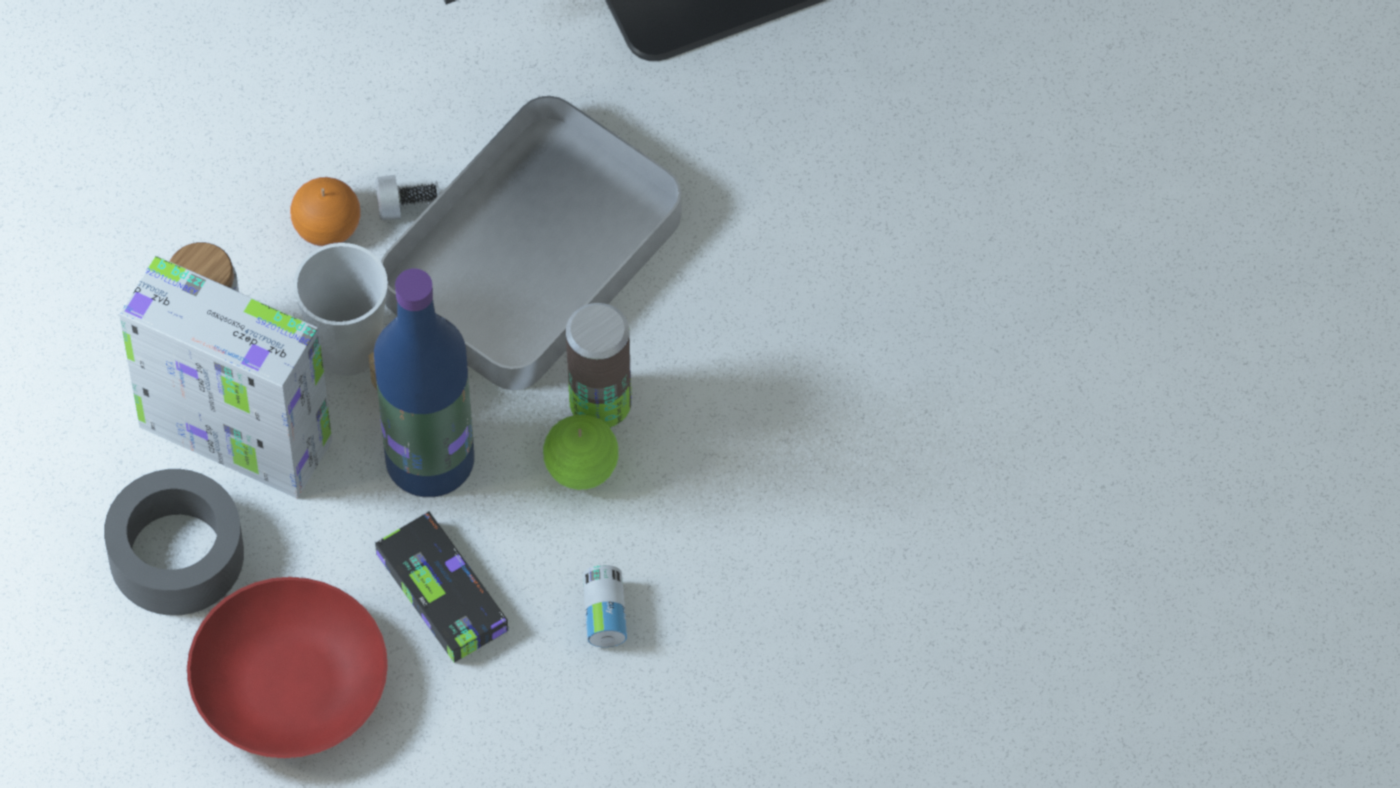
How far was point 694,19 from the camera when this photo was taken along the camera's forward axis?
217.74 inches

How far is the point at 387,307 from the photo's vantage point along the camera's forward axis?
5.407m

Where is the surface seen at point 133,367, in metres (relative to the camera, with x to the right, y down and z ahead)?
(-0.472, -0.022, 5.254)

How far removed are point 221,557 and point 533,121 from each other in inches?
20.25

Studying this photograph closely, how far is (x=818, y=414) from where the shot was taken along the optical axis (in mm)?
5356

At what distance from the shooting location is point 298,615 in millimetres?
5256

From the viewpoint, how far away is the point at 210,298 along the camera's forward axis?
5183 mm

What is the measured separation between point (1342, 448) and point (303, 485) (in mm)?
880

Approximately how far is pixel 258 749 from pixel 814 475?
0.532m

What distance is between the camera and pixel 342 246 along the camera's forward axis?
17.416 ft

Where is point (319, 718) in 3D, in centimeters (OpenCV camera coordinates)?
(-31.5, 26.9, 521.9)

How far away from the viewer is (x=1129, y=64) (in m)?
5.518

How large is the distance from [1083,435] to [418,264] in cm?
59.1

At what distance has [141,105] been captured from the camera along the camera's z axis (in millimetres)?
5504

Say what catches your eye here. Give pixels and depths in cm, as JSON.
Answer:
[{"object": "bolt", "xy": [397, 195], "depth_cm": 541.8}]
